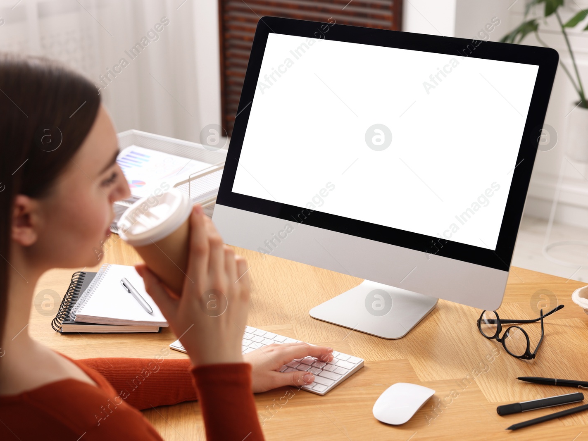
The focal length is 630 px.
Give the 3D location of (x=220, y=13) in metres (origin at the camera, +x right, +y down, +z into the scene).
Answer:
(-0.39, -1.09, 3.33)

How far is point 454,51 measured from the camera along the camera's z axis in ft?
3.33

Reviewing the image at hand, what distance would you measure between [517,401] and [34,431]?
641 mm

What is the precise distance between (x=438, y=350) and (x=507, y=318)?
0.17 m

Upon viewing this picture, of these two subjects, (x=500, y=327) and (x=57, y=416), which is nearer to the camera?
(x=57, y=416)

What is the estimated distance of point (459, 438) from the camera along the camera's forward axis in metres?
0.82

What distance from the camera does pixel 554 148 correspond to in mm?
3169

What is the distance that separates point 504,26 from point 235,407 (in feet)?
9.39

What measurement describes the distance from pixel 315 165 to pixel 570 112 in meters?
2.09

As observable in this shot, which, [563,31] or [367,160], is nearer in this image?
[367,160]

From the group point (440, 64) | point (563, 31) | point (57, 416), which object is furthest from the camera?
point (563, 31)

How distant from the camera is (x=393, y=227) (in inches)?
41.3

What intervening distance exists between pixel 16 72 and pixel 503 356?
2.66 ft

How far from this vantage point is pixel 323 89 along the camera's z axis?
113 centimetres

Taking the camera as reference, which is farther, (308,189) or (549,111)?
(549,111)

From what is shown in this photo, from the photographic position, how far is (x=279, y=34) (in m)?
1.18

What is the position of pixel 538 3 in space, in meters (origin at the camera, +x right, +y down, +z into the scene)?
(1.04, -0.92, 2.66)

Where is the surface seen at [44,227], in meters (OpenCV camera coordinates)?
(-0.24, 0.01, 0.60)

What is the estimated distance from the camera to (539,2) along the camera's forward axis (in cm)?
266

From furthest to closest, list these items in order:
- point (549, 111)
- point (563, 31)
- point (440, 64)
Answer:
point (549, 111) > point (563, 31) > point (440, 64)

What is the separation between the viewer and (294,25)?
3.82ft

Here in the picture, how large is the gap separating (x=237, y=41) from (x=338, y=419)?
2.80 m

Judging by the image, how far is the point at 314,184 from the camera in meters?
1.12
